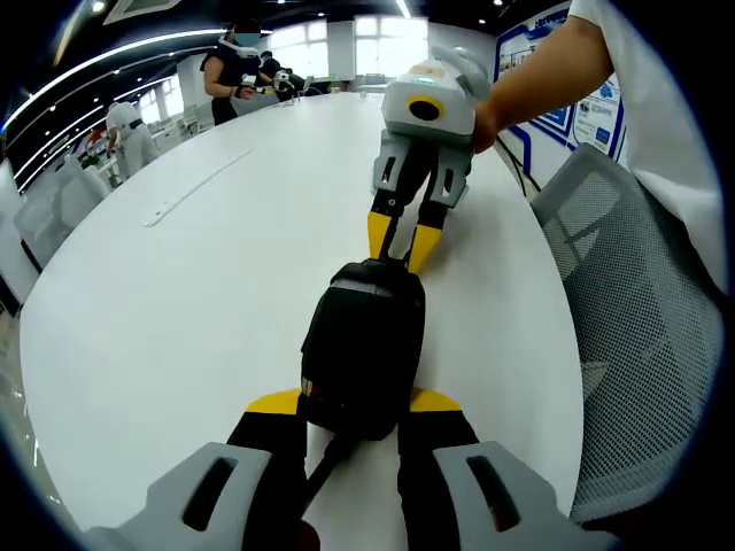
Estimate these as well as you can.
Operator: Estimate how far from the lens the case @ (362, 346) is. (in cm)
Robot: 7.9cm
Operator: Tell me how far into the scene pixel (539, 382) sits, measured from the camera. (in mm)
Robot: 138mm
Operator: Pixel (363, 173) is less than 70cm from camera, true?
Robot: Yep
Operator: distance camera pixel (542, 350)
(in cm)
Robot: 15.6cm
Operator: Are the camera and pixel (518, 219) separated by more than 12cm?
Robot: Yep
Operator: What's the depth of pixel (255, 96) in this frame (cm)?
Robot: 101.9cm
